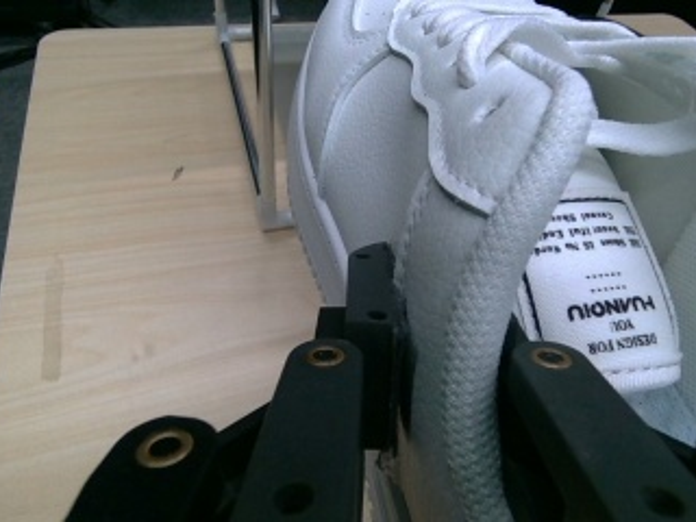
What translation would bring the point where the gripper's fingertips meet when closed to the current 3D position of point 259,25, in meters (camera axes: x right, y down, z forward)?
(-0.058, -0.122, 0.118)

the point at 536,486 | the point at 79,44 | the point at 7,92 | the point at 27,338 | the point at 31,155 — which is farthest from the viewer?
the point at 7,92

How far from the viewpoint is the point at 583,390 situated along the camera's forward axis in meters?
0.063

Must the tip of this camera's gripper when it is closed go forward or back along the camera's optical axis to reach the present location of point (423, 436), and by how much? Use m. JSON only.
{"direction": "back", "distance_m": 0.035}

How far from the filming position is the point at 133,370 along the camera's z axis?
0.277 meters

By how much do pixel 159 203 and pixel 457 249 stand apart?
0.320m

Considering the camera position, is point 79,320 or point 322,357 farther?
point 79,320

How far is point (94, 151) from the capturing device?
1.235 feet

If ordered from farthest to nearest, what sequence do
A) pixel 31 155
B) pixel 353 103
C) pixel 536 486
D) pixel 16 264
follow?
1. pixel 31 155
2. pixel 16 264
3. pixel 353 103
4. pixel 536 486

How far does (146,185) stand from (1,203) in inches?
37.75

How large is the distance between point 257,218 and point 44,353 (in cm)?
15.6

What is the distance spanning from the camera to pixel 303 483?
0.050m

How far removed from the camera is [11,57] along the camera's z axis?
4.536 feet

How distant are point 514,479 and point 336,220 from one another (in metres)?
0.083

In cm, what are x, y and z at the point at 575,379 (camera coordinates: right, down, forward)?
(3.2, 1.7, 6.6)

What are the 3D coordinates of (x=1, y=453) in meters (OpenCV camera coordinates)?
(-0.176, 0.098, 0.246)

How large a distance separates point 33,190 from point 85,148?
51 mm

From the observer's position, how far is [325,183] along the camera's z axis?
0.143m

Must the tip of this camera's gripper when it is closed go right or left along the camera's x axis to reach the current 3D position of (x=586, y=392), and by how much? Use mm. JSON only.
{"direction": "right", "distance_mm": 18}

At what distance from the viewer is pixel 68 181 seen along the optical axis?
1.166 ft

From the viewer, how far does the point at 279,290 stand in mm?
317

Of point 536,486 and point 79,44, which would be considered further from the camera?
point 79,44

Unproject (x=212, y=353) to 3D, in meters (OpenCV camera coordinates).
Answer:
(-0.081, 0.056, 0.287)

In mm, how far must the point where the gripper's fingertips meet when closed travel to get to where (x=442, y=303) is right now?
37

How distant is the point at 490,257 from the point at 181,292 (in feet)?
0.891

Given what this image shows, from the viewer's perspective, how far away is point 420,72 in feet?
0.356

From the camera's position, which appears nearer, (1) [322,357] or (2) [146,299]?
(1) [322,357]
